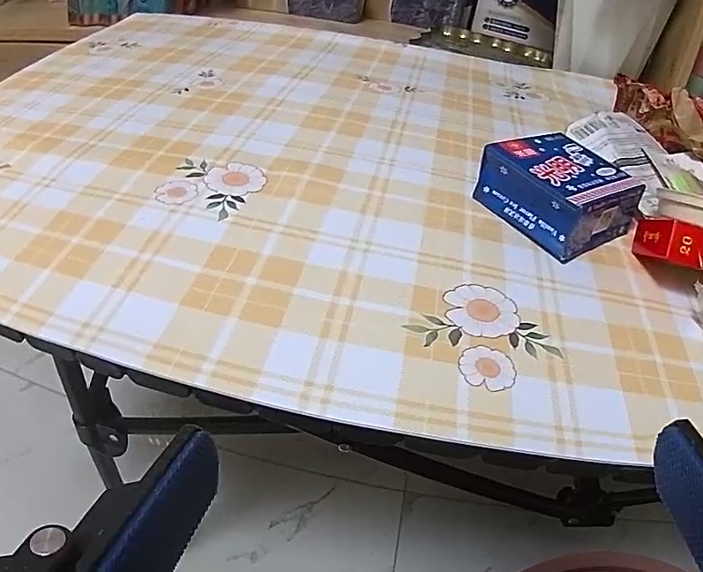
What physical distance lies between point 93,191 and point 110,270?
0.082 m

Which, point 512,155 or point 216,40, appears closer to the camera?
point 512,155

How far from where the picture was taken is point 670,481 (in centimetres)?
9.3

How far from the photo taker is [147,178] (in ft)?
1.063

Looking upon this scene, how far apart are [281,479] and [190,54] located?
54.6cm

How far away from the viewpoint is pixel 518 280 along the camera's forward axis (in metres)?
0.289

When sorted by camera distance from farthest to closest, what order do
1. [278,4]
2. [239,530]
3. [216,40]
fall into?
1. [278,4]
2. [239,530]
3. [216,40]

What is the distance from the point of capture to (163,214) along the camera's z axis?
29.8cm

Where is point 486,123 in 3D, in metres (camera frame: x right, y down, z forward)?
(0.119, -0.146, 0.461)

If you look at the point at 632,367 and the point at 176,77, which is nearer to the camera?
the point at 632,367

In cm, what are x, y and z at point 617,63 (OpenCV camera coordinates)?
(35.9, -31.0, 63.8)

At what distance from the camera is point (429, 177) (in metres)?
0.365

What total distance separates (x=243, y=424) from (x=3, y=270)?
190 mm

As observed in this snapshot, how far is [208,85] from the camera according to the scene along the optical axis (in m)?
0.455

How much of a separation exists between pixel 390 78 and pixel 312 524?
0.550 m

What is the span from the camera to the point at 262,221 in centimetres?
30.3

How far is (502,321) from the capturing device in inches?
10.26

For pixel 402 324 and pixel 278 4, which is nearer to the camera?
pixel 402 324

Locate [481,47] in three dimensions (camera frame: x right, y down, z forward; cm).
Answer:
(19.8, -38.2, 79.1)

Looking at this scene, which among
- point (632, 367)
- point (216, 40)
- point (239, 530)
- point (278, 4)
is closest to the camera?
point (632, 367)

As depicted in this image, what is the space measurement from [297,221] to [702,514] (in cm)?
26.1

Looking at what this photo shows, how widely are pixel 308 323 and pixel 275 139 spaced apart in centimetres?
18.7

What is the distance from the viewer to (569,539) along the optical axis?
66.4 centimetres
